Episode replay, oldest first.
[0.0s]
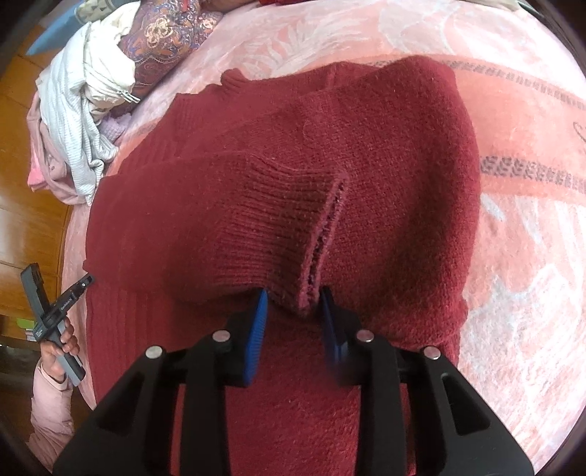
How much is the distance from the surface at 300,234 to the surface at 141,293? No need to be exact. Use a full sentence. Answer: The estimated distance from the surface at 141,293 to the surface at 300,234 is 184 mm.
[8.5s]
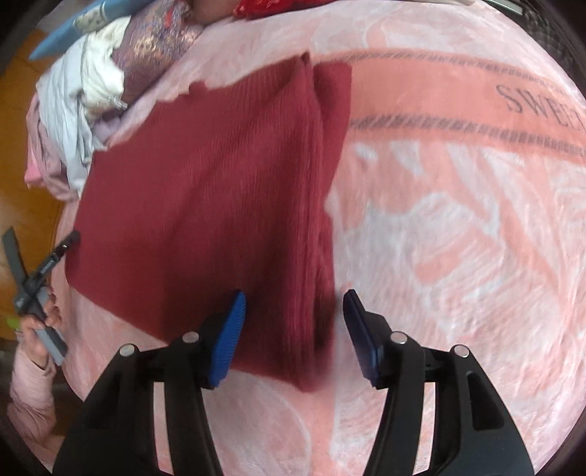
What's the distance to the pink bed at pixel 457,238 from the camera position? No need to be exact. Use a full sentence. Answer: Looking through the camera, the pink bed at pixel 457,238 is about 111 mm away.
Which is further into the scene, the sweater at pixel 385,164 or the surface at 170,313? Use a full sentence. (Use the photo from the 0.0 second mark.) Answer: Between the surface at 170,313 and the sweater at pixel 385,164, the one that lies farther from the camera is the surface at 170,313.
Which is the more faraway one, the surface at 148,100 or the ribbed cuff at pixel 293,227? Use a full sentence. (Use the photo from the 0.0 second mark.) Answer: Given the surface at 148,100 and the ribbed cuff at pixel 293,227, the farther one from the lens is the surface at 148,100.
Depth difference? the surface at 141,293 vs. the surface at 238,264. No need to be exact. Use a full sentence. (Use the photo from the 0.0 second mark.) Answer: With the surface at 238,264 set to zero depth, the surface at 141,293 sits at 68 mm.
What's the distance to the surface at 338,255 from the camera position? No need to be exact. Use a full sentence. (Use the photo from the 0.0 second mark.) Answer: Relative to the camera, the surface at 338,255 sits at a depth of 108 mm.
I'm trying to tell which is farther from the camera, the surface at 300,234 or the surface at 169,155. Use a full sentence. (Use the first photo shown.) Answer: Measured from the camera, the farther of the surface at 300,234 and the surface at 169,155 is the surface at 169,155.
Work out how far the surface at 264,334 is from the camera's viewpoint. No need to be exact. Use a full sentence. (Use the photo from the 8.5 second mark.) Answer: The surface at 264,334 appears at a camera distance of 126 mm.
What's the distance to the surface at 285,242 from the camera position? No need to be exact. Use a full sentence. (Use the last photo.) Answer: As far as I can tell, the surface at 285,242 is 131 mm from the camera.
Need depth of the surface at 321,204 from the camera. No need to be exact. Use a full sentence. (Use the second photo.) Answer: From where the picture was taken, the surface at 321,204 is about 134 mm away.
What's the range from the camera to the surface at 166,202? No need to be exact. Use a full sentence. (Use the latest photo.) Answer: The range from the camera to the surface at 166,202 is 184 mm.
